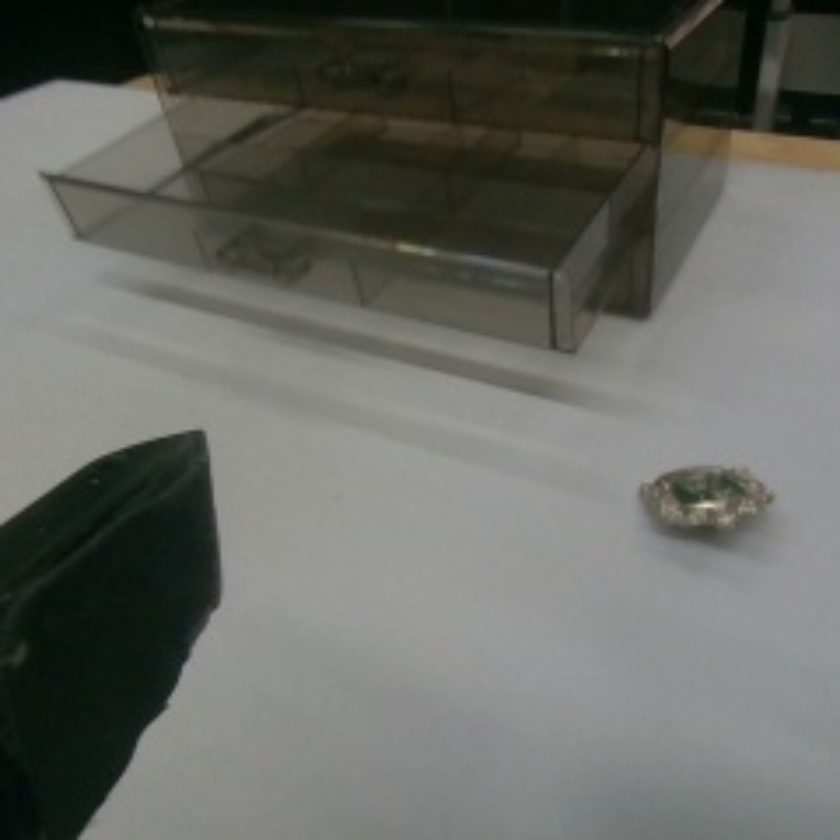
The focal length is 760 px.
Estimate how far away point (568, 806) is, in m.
0.17
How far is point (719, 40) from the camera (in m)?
0.30
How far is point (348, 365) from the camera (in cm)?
29.8
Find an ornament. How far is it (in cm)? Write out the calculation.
Pixel: (705, 495)
Opposite edges: (642, 500), (771, 500)
Span in pixels = 771 - 642 = 129 px
Real span ~ 3.6 cm
Distance from the camera = focal length * real span / span in pixels = 760 * 3.6 / 129 = 21.2 cm
